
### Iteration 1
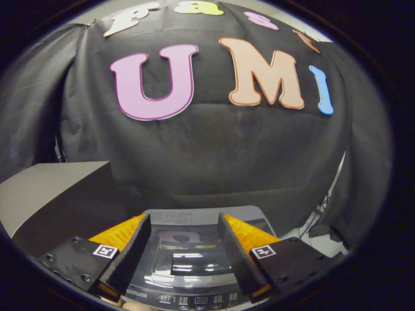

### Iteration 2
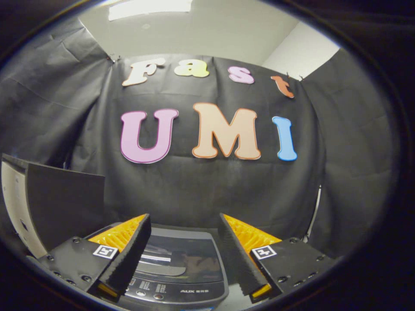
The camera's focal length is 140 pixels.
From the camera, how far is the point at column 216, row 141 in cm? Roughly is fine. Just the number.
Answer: 47
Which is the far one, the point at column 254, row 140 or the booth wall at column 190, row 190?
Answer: point at column 254, row 140
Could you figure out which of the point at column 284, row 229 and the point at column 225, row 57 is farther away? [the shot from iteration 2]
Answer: point at column 225, row 57
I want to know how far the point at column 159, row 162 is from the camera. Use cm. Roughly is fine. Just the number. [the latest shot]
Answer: 43
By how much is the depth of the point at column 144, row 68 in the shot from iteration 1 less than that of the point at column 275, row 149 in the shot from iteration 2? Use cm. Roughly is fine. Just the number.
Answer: 27
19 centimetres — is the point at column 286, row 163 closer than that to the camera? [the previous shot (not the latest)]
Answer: Nope
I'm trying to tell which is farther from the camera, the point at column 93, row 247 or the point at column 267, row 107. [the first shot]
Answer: point at column 267, row 107
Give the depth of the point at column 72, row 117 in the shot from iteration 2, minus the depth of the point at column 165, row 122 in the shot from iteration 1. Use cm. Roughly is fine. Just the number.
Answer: 9
